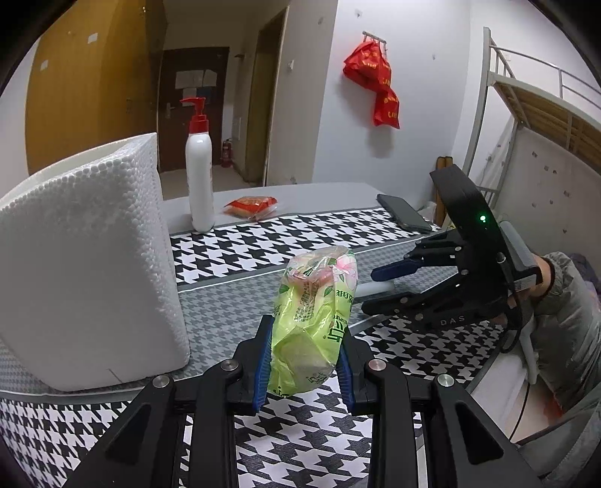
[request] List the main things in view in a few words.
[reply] Green packet, pump bottle, white container, red packet, robot grippers, bunk bed, red bags, doors
[request] How much distance separates the camera from point 180,181?
[reply] approximately 2.68 m
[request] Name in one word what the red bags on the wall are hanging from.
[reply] Rack
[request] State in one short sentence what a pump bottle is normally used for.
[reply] It is used to dispense liquids such as soap or lotion.
[request] Are the camera and the white pump bottle located at 200,165 more than 0.6 m apart? Return a boolean.
[reply] false
